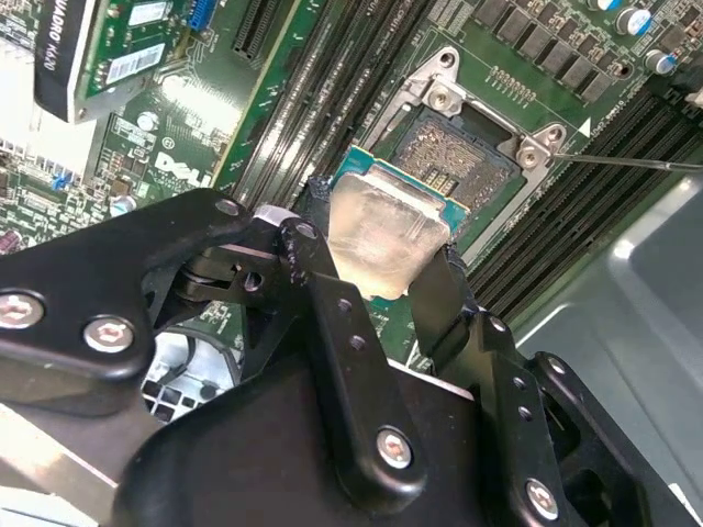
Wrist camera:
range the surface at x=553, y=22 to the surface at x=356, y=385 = 15.6 cm
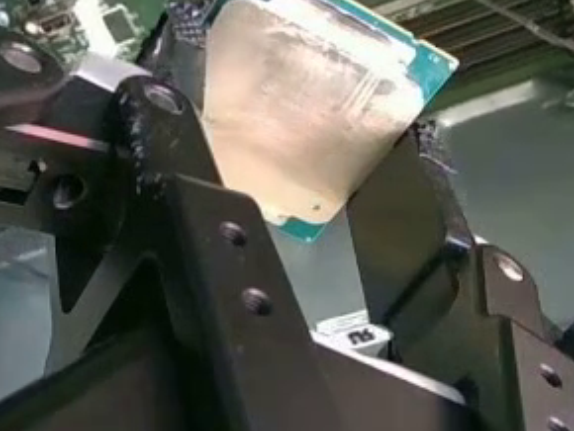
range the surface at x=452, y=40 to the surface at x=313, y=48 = 20.4 cm
